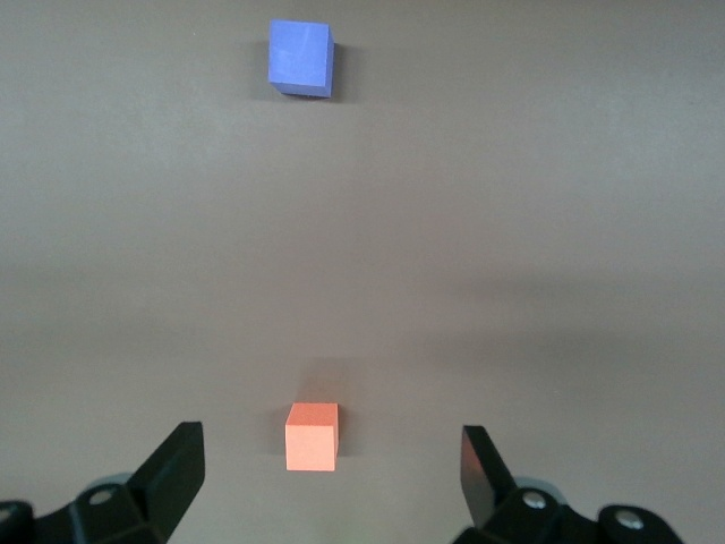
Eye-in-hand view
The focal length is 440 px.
For alignment with the purple block at <301, 57>, what lateral step should the arm take?
=> 51 mm to the left
Tell me the horizontal and vertical moves to align the end effector with the orange block at <312, 435>.
=> 52 mm to the left and 183 mm down
Is it an upward or downward move in the gripper's image to point at the purple block at <301, 57>?
=> up
